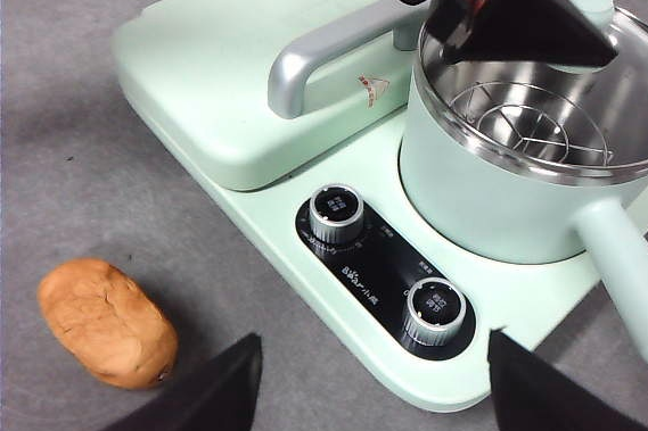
[request] How far left/right must the TCP travel to sit in line with the pot at (527, 158) in metres?
[reply] right by 0.075 m
[request] Measure the gap from the fingertips to the orange-brown oval potato at (99, 315). Give it in metres.
[reply] 0.233 m
[request] Robot self-check: advance 0.087 m in gripper direction; still short of the pot at (527, 158)?
[reply] yes
